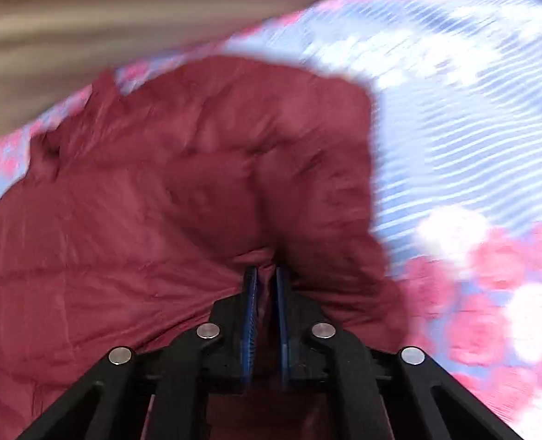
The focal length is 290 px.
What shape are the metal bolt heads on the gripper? Round
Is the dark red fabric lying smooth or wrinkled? Wrinkled, with folds
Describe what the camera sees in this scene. A piece of dark red fabric lies bunched on a patterned cloth with pink, white and blue areas. The black fingers of a gripper reach in from the bottom edge and meet the fabric. A plain greyish-brown area shows at the top left.
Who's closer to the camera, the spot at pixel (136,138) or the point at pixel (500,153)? point at pixel (500,153)
